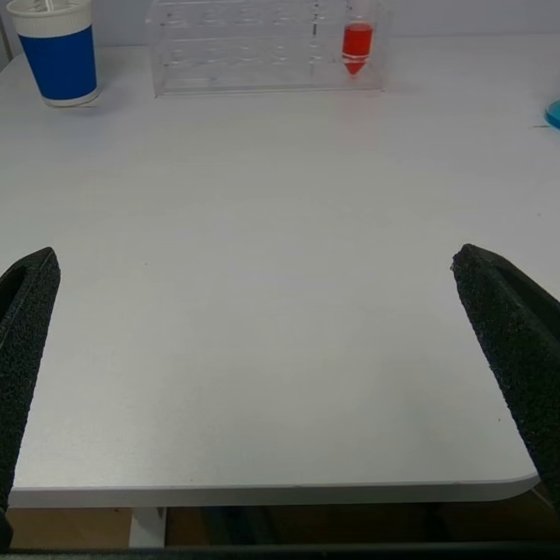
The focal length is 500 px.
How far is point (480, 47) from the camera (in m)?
0.609
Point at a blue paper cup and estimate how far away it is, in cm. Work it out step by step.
Pixel: (67, 57)
Opposite edges: (25, 54), (94, 49)
Apparent size = √((94 - 25)² + (54 - 49)²) = 69 px
Real size ≈ 6.6 cm
Depth = focal length × real size / apparent size = 500 × 6.6 / 69 = 47.8 cm
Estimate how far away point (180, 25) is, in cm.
61.7
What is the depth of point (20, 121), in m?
0.490
